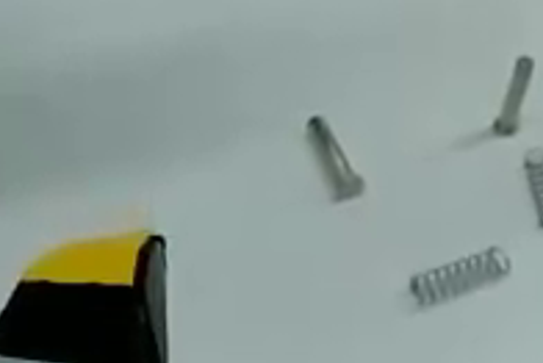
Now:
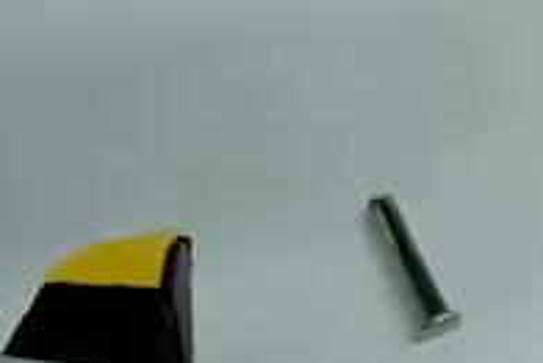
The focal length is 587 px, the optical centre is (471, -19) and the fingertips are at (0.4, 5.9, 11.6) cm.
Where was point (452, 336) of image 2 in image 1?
[363, 198]
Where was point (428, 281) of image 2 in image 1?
[344, 163]
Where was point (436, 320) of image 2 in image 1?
[349, 185]
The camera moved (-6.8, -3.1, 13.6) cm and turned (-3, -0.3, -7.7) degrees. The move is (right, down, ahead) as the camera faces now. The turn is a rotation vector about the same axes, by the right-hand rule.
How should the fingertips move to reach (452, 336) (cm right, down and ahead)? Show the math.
In image 1: (363, 198)
Lens distortion: too large to triangulate
Estimated depth ≈ 18.4 cm
Right of the camera ≈ -0.7 cm
Down from the camera ≈ 12.8 cm
From the fingertips = (right, down, depth) − fingertips = (-0.7, 12.8, 18.4) − (0.4, 5.9, 11.6) = (-1.1, 6.9, 6.8) cm
Is that point where the fingertips would close? no
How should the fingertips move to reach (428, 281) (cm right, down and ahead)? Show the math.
In image 1: (344, 163)
Lens distortion: too large to triangulate
Estimated depth ≈ 19.2 cm
Right of the camera ≈ -1.6 cm
Down from the camera ≈ 10.8 cm
From the fingertips = (right, down, depth) − fingertips = (-1.6, 10.8, 19.2) − (0.4, 5.9, 11.6) = (-2.0, 4.9, 7.6) cm
Is that point where the fingertips would close? no
